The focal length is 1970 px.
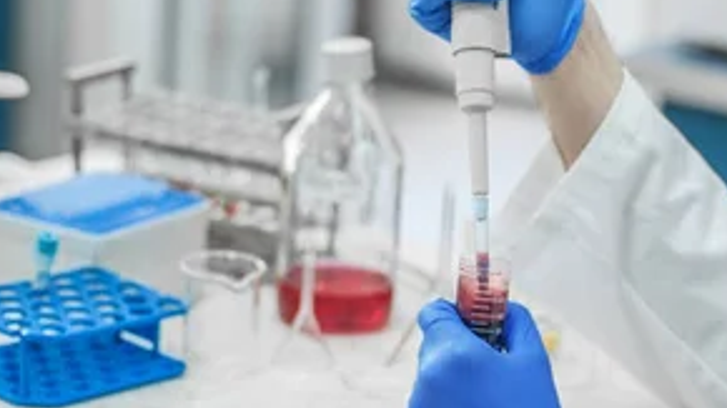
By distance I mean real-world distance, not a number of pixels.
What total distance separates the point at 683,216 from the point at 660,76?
1.16m

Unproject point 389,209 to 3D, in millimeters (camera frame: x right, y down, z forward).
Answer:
(24, 4, 1772)

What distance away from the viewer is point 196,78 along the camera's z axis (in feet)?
11.1

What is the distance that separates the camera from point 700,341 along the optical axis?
148 cm

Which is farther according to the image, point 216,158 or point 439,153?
point 439,153

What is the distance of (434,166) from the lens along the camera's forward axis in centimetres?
358

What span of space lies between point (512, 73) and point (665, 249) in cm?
211

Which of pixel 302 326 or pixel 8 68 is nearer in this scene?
pixel 302 326

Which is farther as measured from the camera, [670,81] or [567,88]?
[670,81]

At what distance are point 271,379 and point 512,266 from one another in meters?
0.20

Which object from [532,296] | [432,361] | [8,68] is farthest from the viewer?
[8,68]

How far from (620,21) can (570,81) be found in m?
1.83

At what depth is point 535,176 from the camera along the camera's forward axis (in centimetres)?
156

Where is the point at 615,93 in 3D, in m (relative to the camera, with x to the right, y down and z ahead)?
(0.19, -0.08, 1.50)

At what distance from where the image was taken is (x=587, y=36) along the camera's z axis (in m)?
1.52

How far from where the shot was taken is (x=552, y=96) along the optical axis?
1507 millimetres

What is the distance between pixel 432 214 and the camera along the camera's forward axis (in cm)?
316

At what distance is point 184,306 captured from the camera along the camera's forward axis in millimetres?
1469

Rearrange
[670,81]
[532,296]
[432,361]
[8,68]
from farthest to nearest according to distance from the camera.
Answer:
[8,68], [670,81], [532,296], [432,361]

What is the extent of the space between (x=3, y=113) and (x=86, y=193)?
1658 mm

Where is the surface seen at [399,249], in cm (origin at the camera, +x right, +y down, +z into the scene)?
(3, 4, 179)

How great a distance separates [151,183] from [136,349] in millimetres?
217

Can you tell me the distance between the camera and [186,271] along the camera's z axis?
154 cm
